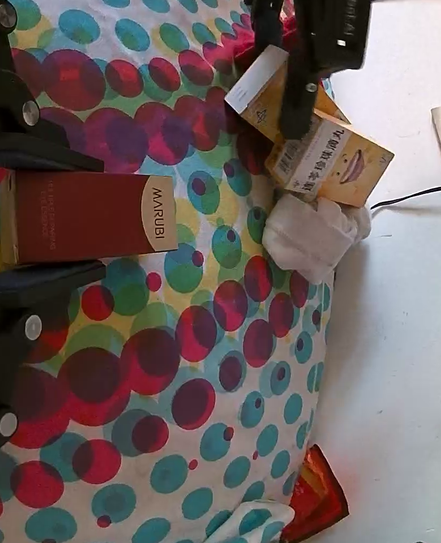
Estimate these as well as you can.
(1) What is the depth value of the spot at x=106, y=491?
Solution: 12.0 cm.
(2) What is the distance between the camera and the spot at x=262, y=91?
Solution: 17.0 cm.
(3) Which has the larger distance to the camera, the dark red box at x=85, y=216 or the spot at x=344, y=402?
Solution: The spot at x=344, y=402.
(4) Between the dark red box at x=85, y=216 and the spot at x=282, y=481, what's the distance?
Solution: 24.0 cm.
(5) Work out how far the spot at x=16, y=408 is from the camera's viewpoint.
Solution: 9.9 cm.
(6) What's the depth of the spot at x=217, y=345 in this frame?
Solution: 17.5 cm.
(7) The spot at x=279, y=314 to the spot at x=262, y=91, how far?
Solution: 14.1 cm.
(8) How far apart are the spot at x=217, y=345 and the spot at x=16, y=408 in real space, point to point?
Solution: 10.6 cm.
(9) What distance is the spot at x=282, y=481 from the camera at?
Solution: 21.8 cm.
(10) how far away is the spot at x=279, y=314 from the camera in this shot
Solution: 21.8 cm.
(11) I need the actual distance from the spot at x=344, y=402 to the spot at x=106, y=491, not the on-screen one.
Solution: 19.7 cm.
